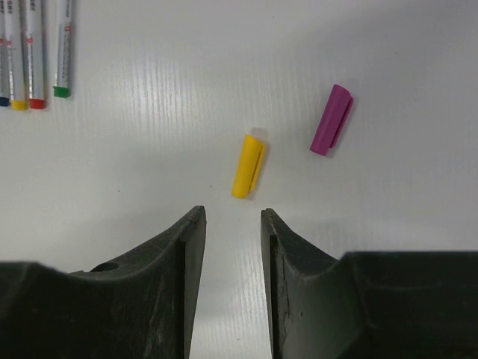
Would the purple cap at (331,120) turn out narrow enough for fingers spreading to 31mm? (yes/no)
yes

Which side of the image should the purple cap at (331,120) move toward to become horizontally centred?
left

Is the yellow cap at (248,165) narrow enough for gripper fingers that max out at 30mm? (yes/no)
yes

